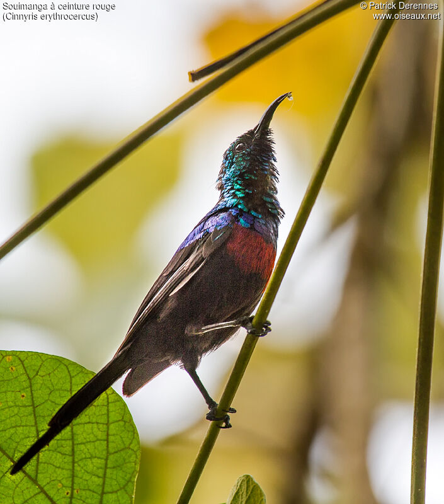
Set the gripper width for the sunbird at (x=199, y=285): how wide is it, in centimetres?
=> approximately 3.4 centimetres
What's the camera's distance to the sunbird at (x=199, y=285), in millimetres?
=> approximately 255 millimetres
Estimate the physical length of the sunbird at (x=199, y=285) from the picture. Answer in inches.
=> approximately 5.2 inches
